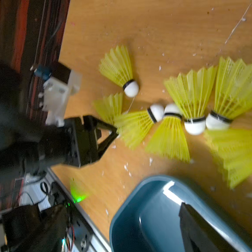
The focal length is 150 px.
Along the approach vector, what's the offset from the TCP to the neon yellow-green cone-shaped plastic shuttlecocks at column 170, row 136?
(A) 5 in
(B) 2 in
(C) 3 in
A
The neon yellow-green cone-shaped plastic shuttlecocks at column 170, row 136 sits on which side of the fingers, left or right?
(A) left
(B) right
B
